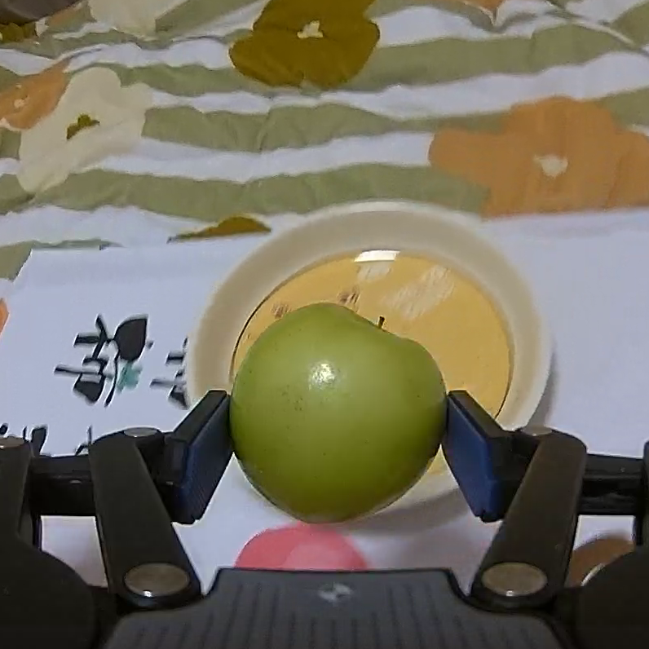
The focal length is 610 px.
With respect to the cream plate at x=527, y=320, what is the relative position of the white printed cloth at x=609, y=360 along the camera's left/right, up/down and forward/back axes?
53 mm to the right, then 25 mm down, then 1 mm forward
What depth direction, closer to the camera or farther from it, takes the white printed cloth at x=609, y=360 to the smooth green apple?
Closer
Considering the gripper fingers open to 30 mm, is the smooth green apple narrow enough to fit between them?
No
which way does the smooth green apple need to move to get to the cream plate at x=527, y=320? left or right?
Right
